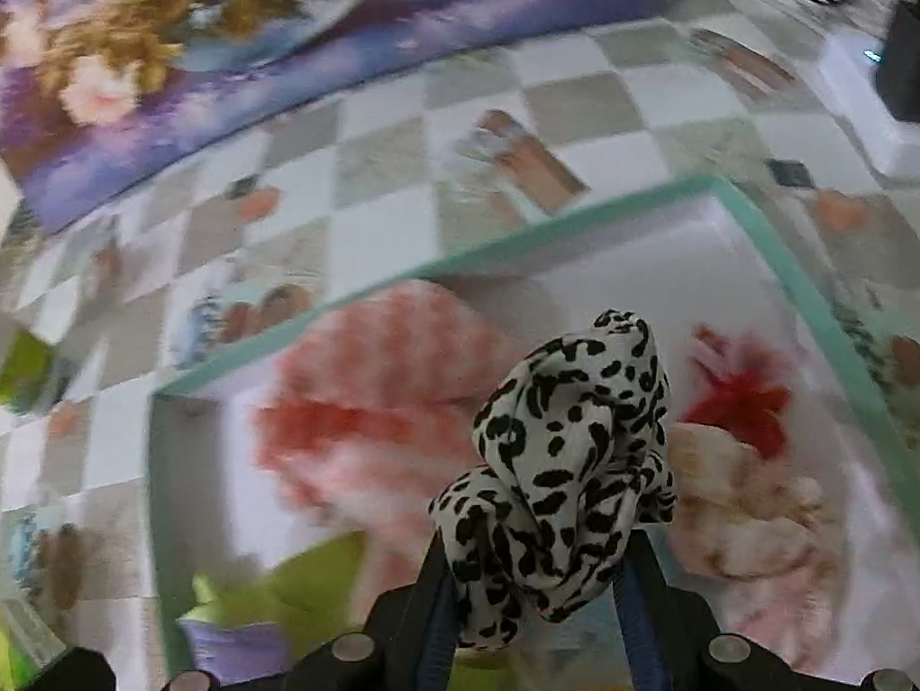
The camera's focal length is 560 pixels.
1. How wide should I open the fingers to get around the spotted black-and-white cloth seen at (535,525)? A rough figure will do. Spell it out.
four centimetres
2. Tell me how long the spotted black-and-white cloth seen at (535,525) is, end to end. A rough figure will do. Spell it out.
six centimetres
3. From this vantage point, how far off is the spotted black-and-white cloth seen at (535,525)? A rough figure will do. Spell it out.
ten centimetres
